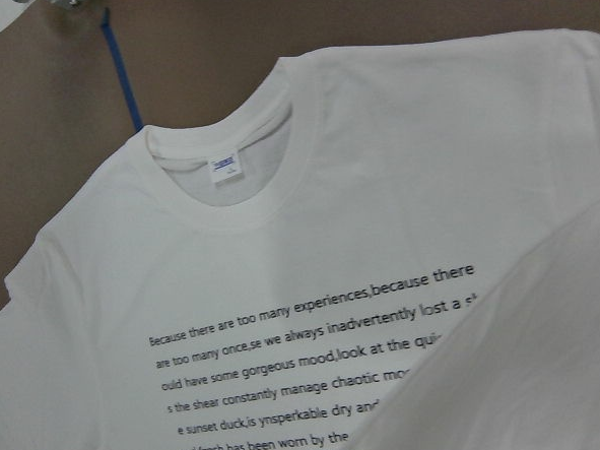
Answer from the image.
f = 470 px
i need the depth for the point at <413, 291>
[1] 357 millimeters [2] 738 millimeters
[1]
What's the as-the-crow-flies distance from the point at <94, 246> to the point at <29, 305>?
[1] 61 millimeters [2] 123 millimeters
[2]
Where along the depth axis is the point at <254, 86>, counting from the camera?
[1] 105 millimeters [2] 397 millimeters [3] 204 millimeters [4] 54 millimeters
[2]
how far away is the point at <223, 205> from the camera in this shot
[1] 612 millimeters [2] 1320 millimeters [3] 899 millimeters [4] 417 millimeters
[4]
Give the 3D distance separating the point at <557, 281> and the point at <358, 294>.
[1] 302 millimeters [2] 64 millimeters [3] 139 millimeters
[3]
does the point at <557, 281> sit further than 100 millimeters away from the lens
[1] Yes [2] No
[1]
